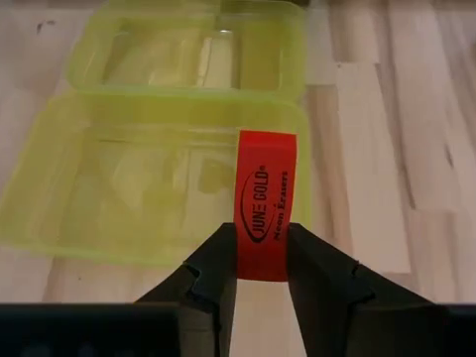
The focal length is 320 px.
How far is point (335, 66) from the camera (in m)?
0.315
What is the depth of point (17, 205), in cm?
23.0
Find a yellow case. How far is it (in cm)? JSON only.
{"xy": [158, 173], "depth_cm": 27.2}
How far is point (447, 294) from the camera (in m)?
0.228
